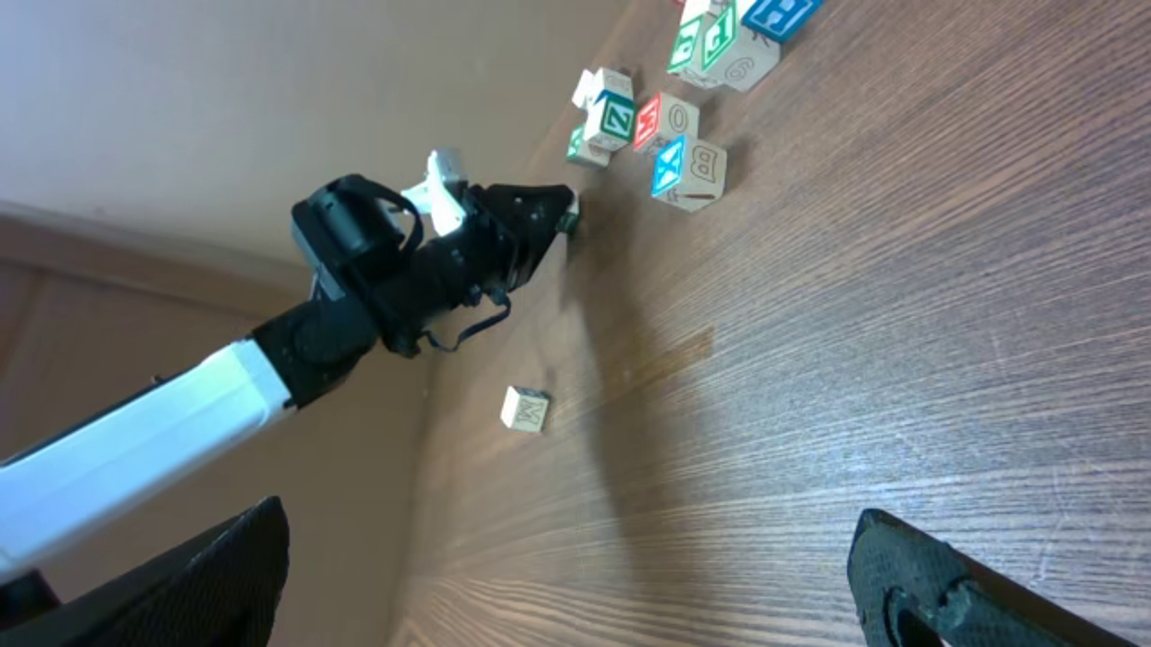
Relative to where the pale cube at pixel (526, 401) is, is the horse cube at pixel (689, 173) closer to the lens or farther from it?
Closer
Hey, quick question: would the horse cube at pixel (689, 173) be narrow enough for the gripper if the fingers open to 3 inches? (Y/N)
Y
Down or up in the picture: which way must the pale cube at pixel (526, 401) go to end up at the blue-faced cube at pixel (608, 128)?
Up
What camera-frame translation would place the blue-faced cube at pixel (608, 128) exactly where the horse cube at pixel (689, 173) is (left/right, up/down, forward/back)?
1.4 inches to the right / 2.8 inches down / 5.4 inches back
